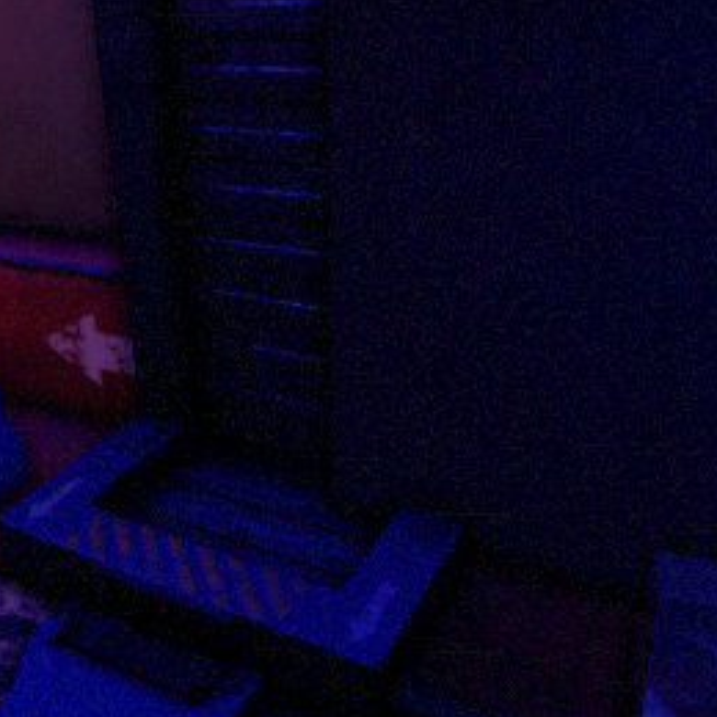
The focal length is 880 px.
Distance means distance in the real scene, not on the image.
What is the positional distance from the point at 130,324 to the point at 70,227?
1.40 meters

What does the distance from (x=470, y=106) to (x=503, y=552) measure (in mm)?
2519

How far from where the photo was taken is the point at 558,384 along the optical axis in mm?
4675

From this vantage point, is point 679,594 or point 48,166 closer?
point 679,594

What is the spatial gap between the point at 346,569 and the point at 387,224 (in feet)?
6.53

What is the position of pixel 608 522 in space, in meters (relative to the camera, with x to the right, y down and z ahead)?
(1.26, 0.86, 4.89)

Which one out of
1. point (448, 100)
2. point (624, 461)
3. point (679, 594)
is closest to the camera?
point (679, 594)

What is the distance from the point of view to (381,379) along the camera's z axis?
16.8ft

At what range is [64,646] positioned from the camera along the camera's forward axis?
182 inches

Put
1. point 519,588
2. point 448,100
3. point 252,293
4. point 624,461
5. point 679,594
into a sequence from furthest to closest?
point 252,293 > point 519,588 > point 624,461 > point 448,100 > point 679,594

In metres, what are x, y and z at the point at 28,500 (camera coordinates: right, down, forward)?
(-2.07, 0.88, 5.27)

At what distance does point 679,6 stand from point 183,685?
3.79 metres

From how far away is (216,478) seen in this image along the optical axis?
5968mm

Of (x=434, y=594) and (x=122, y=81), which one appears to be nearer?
(x=434, y=594)

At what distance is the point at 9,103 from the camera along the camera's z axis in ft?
21.5

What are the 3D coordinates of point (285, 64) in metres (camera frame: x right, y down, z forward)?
(-0.44, -1.66, 4.96)

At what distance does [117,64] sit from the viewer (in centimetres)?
516

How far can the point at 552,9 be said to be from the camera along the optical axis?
3965 mm

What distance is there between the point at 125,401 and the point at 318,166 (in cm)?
257

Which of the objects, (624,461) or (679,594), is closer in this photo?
(679,594)

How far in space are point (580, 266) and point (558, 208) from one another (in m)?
0.30

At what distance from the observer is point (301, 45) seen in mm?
4871

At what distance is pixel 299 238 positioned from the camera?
537 cm
